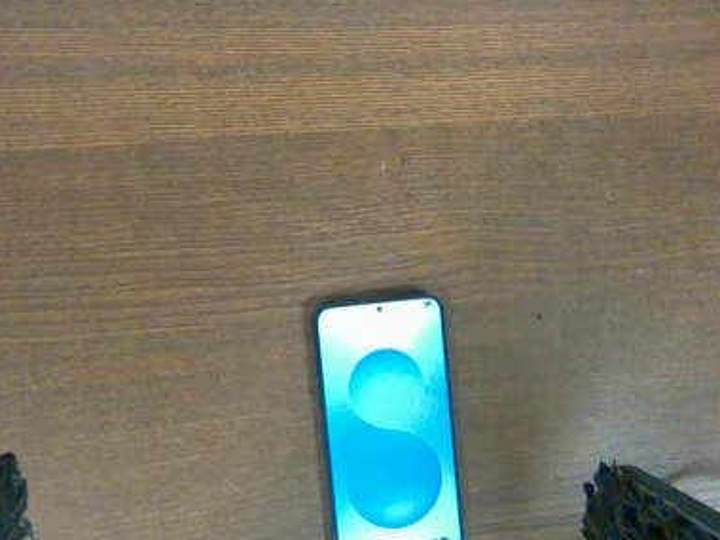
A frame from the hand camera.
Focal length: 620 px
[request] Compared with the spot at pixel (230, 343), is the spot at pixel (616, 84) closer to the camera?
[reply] No.
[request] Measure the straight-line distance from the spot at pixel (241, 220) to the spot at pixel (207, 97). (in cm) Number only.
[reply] 7.2
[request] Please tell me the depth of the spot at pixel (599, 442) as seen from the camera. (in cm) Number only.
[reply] 39.5
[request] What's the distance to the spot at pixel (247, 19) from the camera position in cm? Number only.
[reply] 35.2
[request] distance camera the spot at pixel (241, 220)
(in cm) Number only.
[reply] 34.7
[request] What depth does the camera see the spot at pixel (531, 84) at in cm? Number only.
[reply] 39.3
